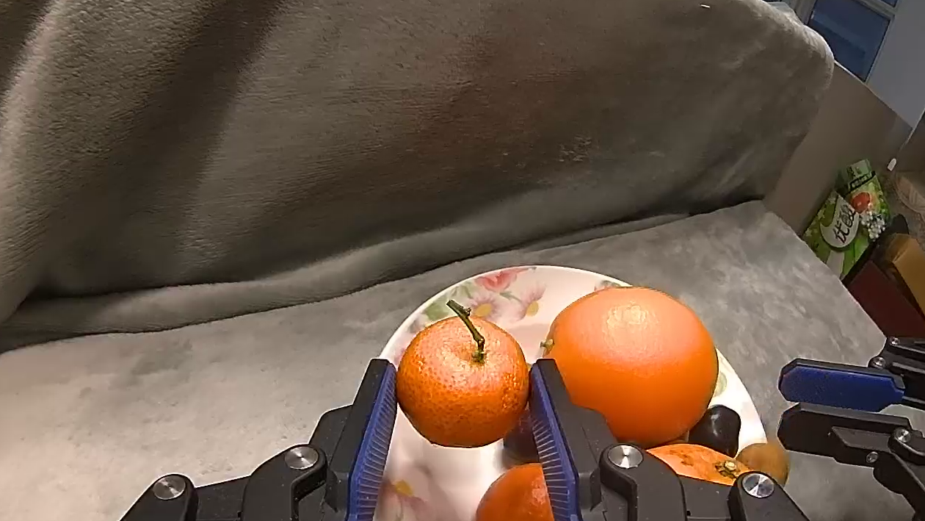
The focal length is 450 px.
<question>To crop away whatever lies beyond the smaller mandarin at (x=517, y=517), on the side opposite the dark fruit at (x=715, y=425), which edge of the image would you trim, right or left?</question>
<answer>left</answer>
<question>From the camera's view, the dark fruit at (x=715, y=425) is not on which side of the small stemmed mandarin at (x=462, y=389): right or left?</question>
<answer>left</answer>
